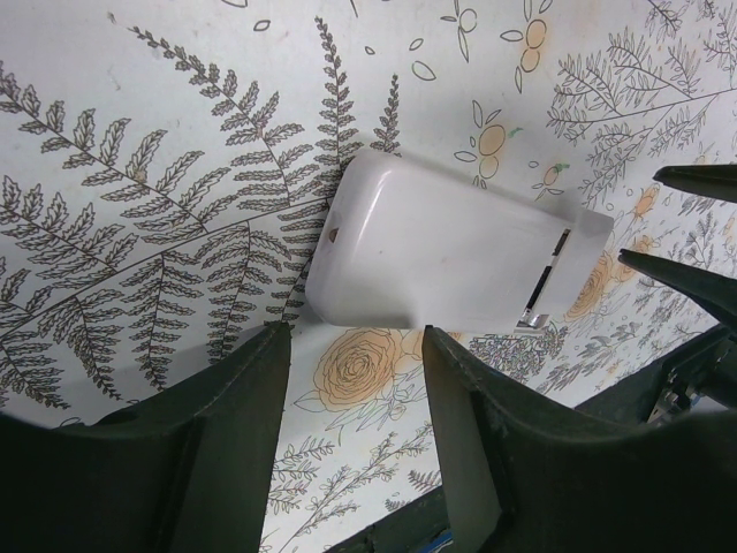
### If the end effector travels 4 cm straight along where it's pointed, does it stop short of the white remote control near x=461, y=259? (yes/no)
No.

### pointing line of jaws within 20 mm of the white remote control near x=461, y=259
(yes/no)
No.

